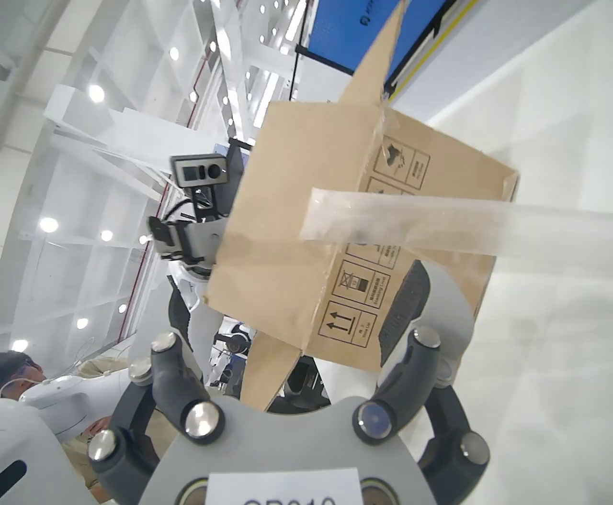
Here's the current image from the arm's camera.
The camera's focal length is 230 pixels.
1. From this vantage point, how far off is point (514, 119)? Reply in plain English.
About 0.246 m from the camera.
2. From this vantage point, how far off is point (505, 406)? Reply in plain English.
About 0.183 m from the camera.
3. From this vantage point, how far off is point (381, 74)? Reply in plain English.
About 0.207 m from the camera.
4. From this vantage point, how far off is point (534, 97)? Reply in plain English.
About 0.224 m from the camera.
